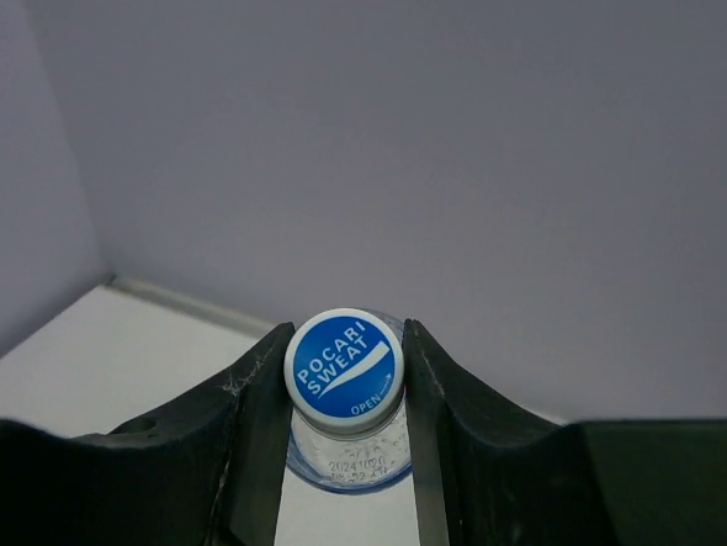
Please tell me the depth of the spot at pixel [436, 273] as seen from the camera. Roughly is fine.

That's 68 centimeters.

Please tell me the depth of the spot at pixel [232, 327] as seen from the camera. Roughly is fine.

That's 85 centimeters.

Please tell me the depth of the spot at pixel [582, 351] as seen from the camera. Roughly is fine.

That's 67 centimeters.

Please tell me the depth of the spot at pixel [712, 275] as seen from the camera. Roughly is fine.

That's 55 centimeters.

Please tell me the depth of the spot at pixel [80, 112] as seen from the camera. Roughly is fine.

That's 73 centimeters.

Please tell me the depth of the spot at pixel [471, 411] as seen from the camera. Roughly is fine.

That's 8 centimeters.

